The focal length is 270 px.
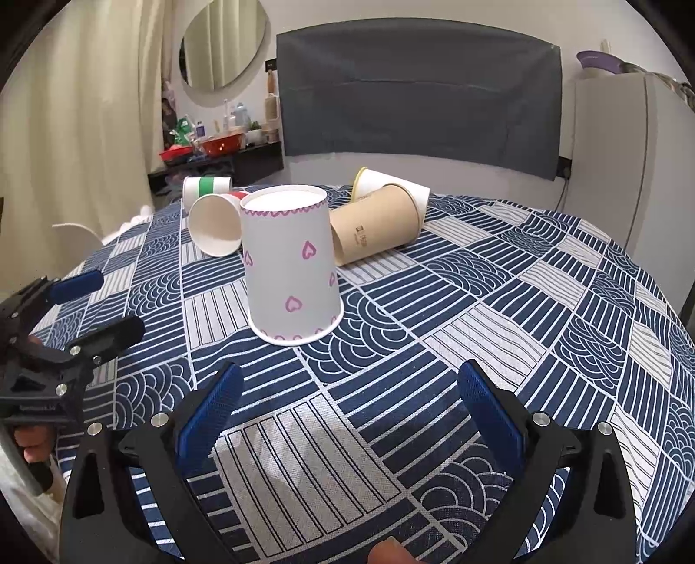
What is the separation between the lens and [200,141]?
1.02 metres

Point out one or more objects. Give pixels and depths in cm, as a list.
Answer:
- brown cup (375,230): 23.7 cm
- tabletop (499,313): 19.3 cm
- heart cup (292,269): 15.0 cm

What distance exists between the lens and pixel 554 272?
0.24m

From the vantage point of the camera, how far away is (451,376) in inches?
5.89

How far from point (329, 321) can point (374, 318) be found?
35 millimetres

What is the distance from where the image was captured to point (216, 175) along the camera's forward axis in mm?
955

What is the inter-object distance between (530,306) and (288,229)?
8.20 inches

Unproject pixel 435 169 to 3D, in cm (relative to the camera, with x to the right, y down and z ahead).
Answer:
(34.6, -46.1, 92.3)

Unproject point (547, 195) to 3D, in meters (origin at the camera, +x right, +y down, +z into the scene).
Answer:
(0.820, -0.380, 0.810)

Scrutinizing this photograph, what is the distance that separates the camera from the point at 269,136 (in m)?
1.00

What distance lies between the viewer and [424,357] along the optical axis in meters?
0.16

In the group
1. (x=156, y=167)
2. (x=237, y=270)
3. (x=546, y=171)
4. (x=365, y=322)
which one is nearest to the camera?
(x=365, y=322)

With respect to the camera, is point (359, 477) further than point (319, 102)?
No

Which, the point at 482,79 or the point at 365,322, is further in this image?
the point at 482,79

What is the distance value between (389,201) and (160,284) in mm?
259

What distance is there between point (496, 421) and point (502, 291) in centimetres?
17.7

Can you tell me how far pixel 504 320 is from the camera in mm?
186

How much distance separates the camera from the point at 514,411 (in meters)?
0.07
